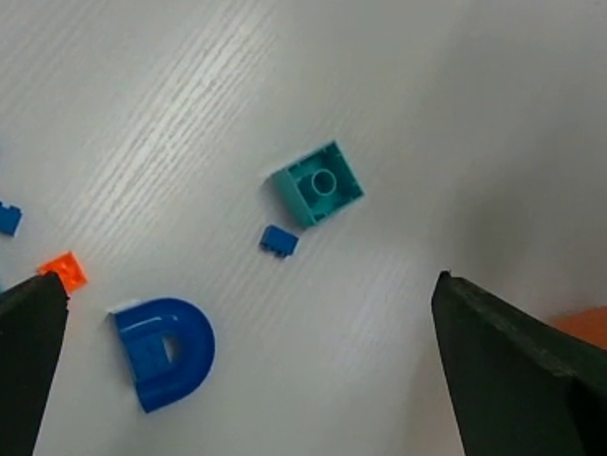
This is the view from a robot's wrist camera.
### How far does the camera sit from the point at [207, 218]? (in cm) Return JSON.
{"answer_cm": 31.0}

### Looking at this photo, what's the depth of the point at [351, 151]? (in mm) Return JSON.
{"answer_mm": 344}

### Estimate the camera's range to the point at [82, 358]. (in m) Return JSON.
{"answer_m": 0.283}

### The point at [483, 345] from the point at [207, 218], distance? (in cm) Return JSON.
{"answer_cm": 21.0}

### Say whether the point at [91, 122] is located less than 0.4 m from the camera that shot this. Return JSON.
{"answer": true}

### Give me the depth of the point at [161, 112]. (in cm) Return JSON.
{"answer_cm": 30.7}

